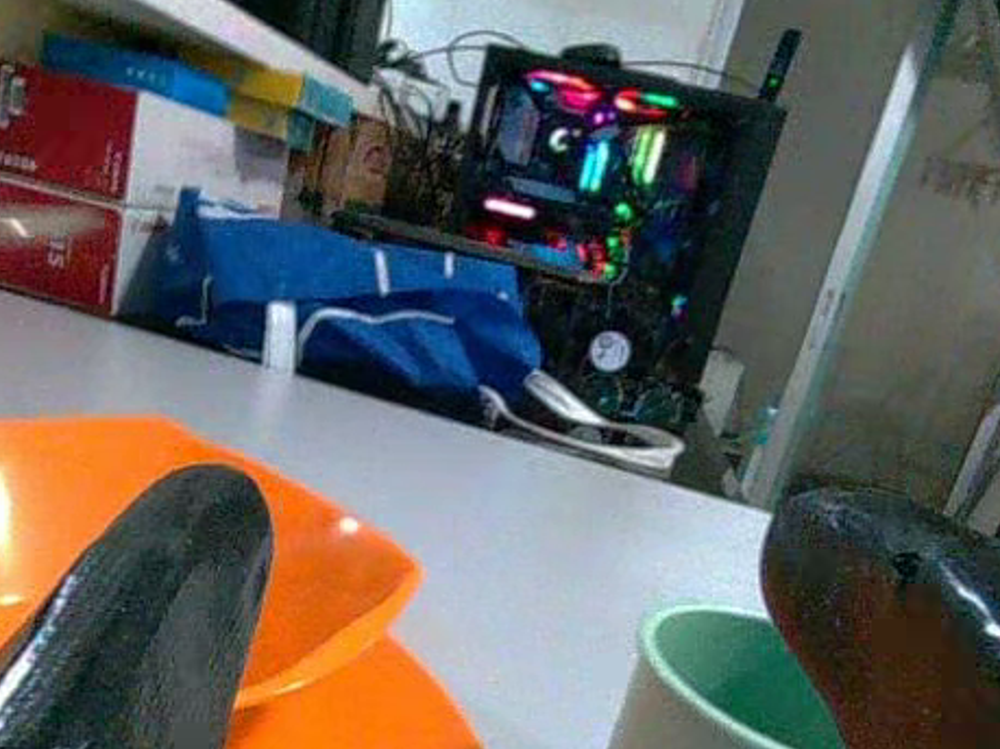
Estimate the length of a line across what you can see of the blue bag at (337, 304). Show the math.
True span ≈ 37.0 cm
Opposite edges: (159, 260), (539, 355)
Apparent span = √((539 - 159)² + (355 - 260)²) = 392 px
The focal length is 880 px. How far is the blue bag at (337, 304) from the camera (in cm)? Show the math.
Depth = focal length × true span / apparent span = 880 × 37.0 / 392 = 83.1 cm
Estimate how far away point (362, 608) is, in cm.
26.3
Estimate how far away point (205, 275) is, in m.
0.788
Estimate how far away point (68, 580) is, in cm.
6.9
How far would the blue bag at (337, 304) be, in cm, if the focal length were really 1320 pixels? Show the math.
Depth = focal length × true span / apparent span = 1320 × 37.0 / 392 = 124.6 cm
